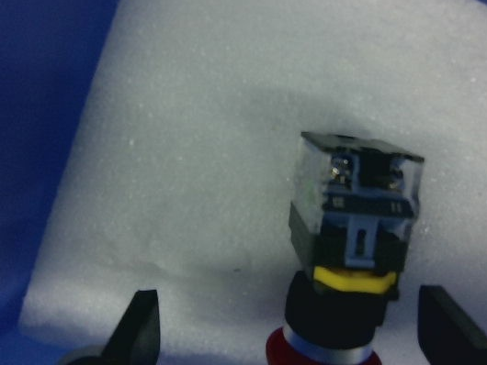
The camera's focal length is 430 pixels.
do i go right to grab the red button @ [356, 201]? (yes/no)
yes
What's the distance to the red button @ [356, 201] from the camera position? Reply in plain English.
I'd say 0.119 m.
